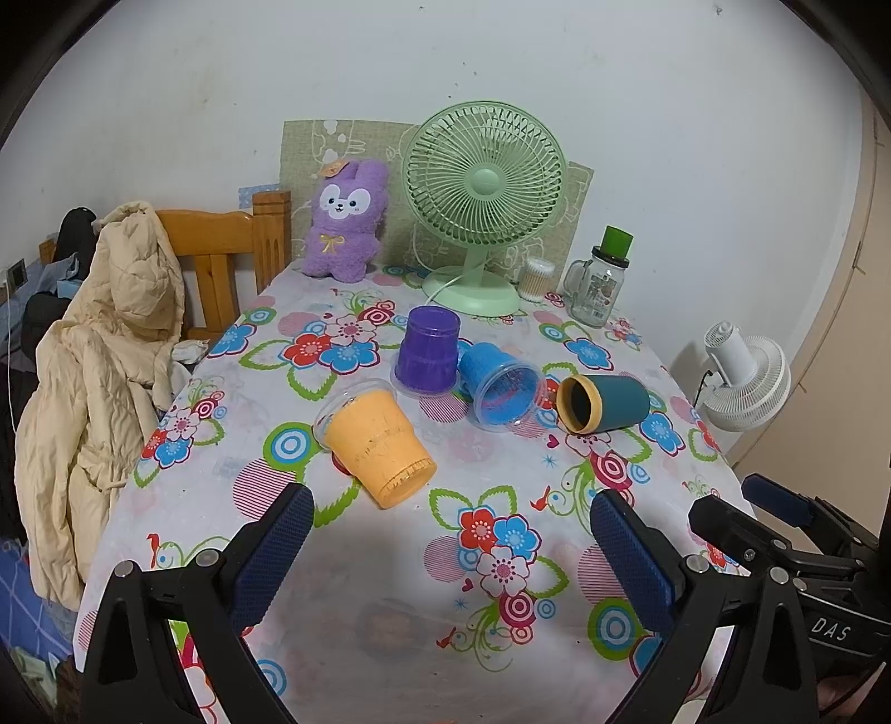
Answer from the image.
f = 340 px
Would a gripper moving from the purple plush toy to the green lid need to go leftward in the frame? No
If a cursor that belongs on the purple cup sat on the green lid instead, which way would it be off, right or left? Right
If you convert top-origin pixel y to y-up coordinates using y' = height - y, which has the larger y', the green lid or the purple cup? The green lid
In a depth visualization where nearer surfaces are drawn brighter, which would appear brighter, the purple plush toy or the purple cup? The purple cup
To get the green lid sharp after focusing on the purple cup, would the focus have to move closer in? No
